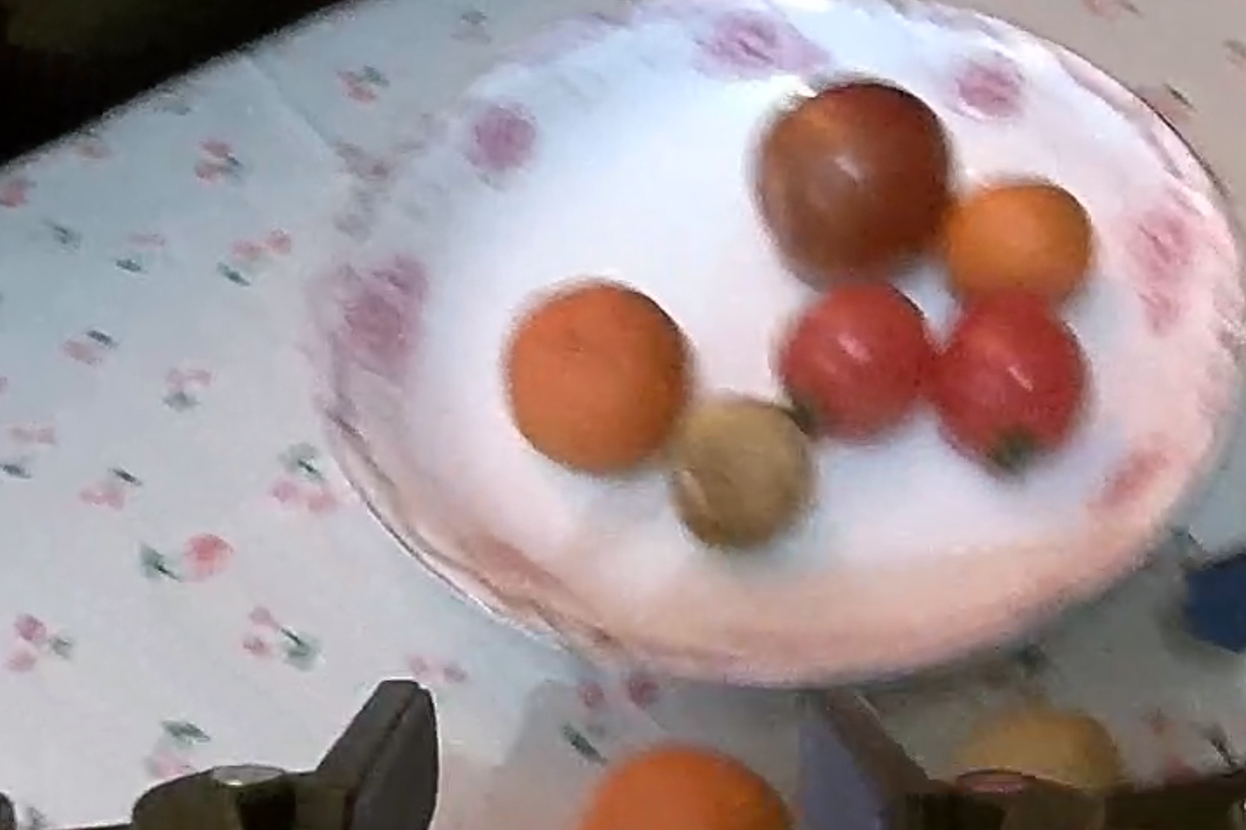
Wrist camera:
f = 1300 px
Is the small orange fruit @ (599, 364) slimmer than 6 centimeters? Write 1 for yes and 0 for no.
1
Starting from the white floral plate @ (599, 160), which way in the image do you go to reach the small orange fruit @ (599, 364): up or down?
down
